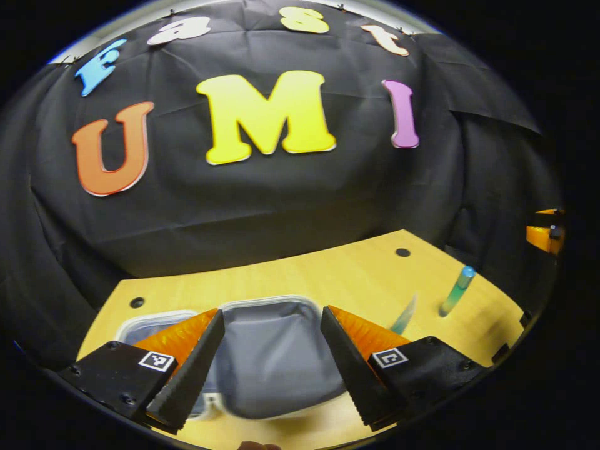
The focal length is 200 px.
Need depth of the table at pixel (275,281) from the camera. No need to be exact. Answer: Roughly 0.49 m from the viewpoint.
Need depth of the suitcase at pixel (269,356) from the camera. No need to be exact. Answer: Roughly 0.27 m from the viewpoint.
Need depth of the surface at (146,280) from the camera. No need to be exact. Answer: Roughly 0.46 m from the viewpoint.
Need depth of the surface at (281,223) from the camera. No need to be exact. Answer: Roughly 0.54 m from the viewpoint.
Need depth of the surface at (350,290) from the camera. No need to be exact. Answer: Roughly 0.44 m from the viewpoint.
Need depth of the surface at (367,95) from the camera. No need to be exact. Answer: Roughly 0.46 m from the viewpoint.
